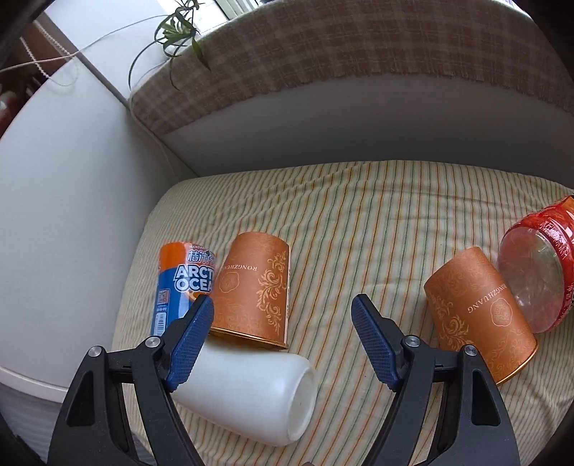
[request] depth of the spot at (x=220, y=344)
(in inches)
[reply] Roughly 5.2in
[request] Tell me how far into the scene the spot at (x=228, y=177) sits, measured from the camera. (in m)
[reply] Roughly 0.314m
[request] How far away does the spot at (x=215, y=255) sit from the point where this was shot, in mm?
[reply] Roughly 251mm
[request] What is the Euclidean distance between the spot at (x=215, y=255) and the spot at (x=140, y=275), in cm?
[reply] Roughly 17.3cm
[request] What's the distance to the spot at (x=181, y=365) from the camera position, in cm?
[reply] Roughly 7.0cm
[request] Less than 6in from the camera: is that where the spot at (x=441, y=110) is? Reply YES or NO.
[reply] NO
